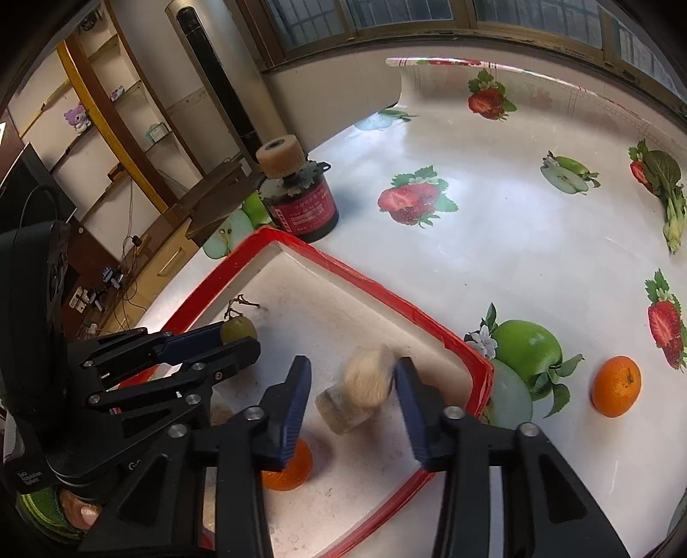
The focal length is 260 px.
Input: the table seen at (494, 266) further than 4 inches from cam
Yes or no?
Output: Yes.
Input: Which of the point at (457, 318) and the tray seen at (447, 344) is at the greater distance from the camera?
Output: The point at (457, 318).
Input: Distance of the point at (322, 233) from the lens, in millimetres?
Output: Approximately 227 millimetres.
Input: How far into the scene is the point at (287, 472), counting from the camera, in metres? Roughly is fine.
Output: Approximately 0.11 metres.
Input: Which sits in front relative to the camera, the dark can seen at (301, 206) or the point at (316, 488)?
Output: The point at (316, 488).
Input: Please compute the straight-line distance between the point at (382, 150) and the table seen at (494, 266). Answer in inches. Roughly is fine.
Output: Approximately 8 inches.
